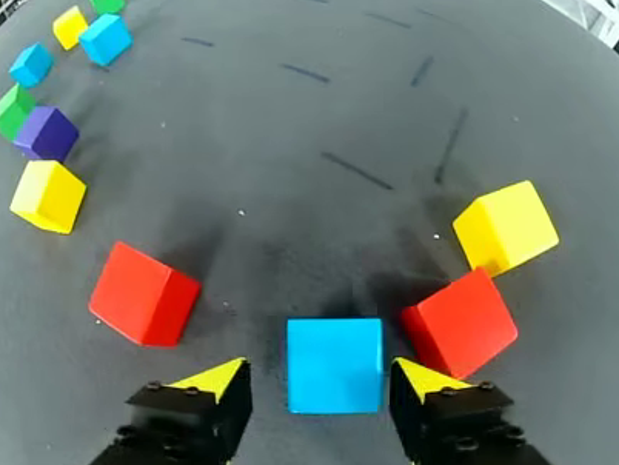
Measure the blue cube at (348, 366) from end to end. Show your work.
Physical size ≈ 2.8 cm
Endpoints: (288, 366), (381, 366)
Size in pixels = 381 − 288 = 93 px
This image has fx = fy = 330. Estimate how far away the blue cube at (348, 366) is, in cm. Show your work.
Distance = focal length × physical size / size in pixels = 330 × 2.8 / 93 = 9.9 cm
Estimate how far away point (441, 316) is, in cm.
10.0
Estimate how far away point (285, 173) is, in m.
0.148
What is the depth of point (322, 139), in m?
0.155
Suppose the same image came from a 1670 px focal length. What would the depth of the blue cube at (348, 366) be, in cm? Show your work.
Distance = focal length × physical size / size in pixels = 1670 × 2.8 / 93 = 50.3 cm
